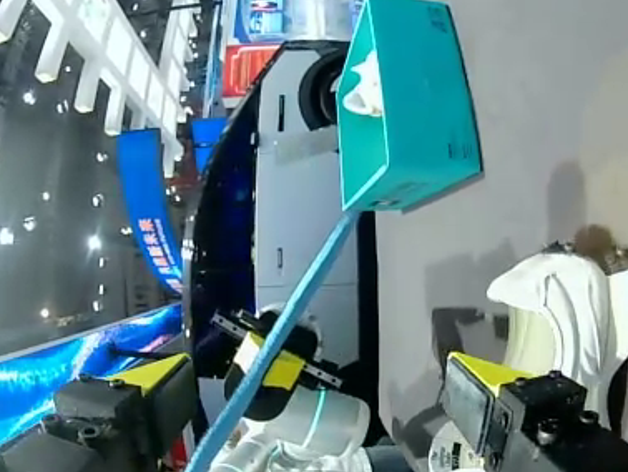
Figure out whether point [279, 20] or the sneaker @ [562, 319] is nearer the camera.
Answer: the sneaker @ [562, 319]
